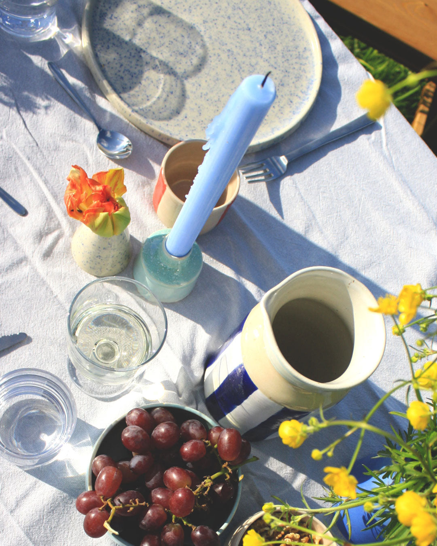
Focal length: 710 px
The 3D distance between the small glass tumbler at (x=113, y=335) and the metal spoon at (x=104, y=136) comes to 0.21 meters.
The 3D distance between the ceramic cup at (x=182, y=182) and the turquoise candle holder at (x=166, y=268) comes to 0.10 meters.
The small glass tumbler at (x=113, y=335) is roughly 0.09 meters across.
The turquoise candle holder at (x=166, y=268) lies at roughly 0.65 meters from the camera.
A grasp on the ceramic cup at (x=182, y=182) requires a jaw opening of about 0.08 meters.
